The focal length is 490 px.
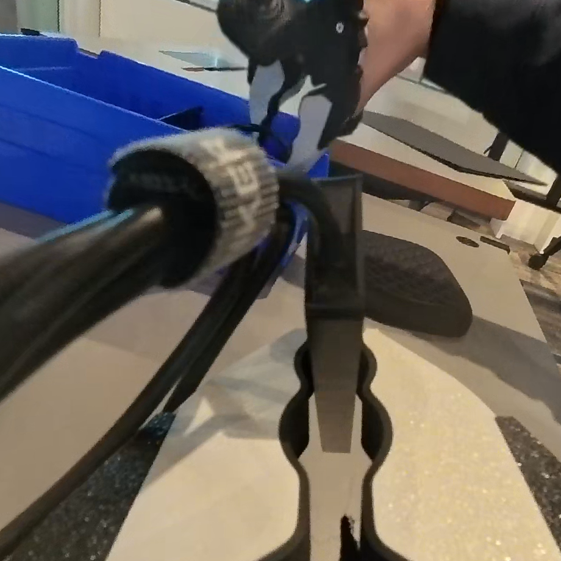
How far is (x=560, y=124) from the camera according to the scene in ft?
1.267

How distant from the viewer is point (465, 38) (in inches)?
15.54

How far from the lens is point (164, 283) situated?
0.240 ft

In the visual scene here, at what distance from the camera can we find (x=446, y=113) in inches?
149.68

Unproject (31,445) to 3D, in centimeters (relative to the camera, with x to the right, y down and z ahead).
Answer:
(-11.0, 7.7, 22.2)

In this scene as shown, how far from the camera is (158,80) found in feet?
1.872

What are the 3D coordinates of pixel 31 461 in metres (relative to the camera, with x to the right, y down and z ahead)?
(-0.106, 0.081, 0.214)

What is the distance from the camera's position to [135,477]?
0.080 meters

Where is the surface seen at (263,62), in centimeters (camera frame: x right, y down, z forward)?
(-0.7, -12.9, 33.9)

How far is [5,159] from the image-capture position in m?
0.421

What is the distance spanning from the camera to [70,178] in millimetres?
414

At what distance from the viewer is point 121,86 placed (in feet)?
1.906
